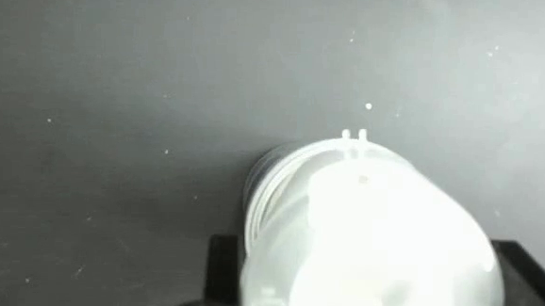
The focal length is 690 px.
What is the distance between the cover at (378, 282) and the spot at pixel (405, 206), measured point to point? Report lengths in metres.
~0.019 meters.
the depth at the cover at (378, 282)? Report lengths in metres.
~0.161 meters.
Can you estimate how far the spot at pixel (172, 297) is from the spot at pixel (173, 186)? Report lengths in metres.
~0.062 meters.
Of the spot at pixel (172, 297) and the spot at pixel (255, 301), which one is farther from the camera?
The spot at pixel (172, 297).
Estimate the distance between the camera and the spot at pixel (173, 186). Report lengths in metres.
~0.377 meters.
depth from camera for the spot at pixel (306, 73)
Report lengths in metres.
~0.379 meters.
For this photo, is the spot at pixel (405, 206) or the spot at pixel (390, 48) closer to the camera?
The spot at pixel (405, 206).
